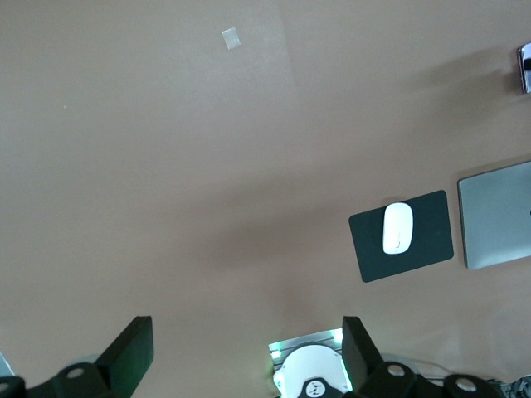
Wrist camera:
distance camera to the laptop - 0.671 m
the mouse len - 0.109 m
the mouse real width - 0.060 m
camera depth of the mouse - 0.657 m
